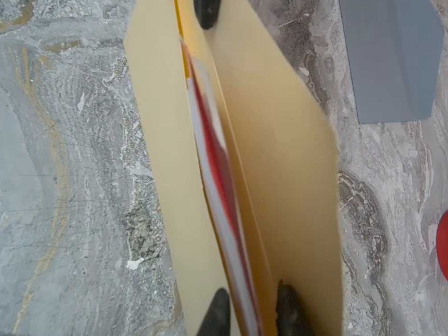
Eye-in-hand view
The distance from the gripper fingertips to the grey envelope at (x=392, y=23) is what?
16.1 inches in a straight line.
